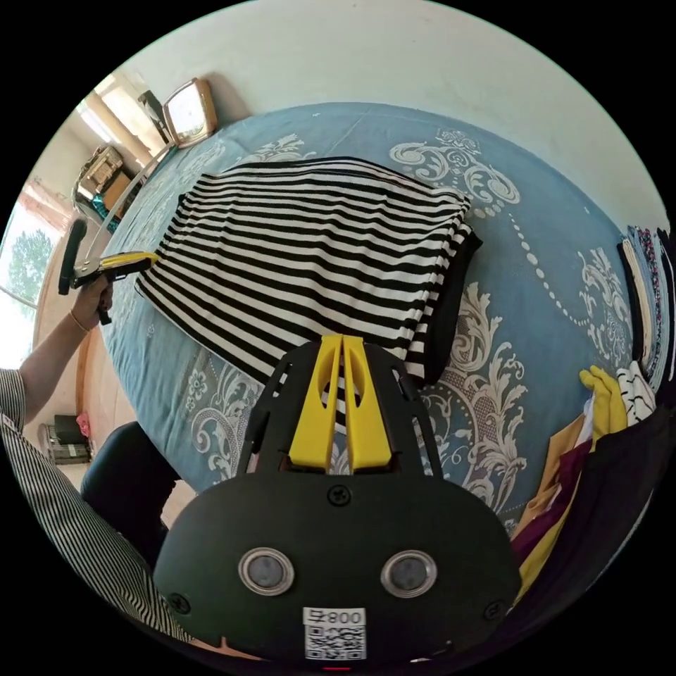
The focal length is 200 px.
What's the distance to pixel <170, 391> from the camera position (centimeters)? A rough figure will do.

28 cm

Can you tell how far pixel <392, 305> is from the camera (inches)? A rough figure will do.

9 in

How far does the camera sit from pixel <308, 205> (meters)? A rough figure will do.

0.30 m

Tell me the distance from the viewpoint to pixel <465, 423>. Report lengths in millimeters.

201 mm

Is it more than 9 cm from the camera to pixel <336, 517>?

no

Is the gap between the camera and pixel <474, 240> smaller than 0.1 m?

no

